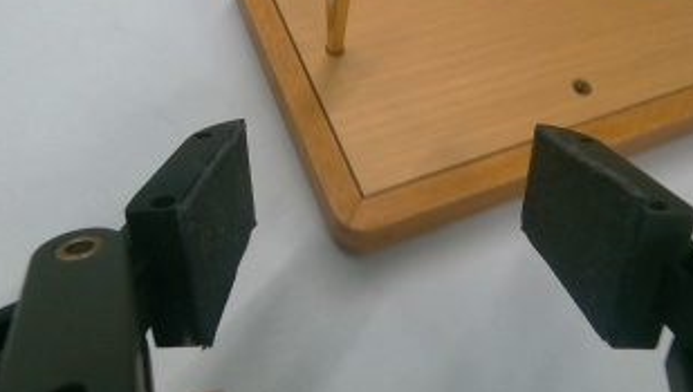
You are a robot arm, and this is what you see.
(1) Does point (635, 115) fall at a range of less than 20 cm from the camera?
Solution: Yes
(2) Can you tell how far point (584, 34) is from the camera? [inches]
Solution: ~6.2 in
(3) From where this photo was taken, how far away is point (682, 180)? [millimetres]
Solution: ~159 mm
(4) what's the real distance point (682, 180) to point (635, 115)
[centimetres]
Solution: ~3.6 cm
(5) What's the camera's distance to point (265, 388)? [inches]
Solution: ~4.9 in
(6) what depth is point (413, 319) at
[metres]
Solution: ~0.134 m
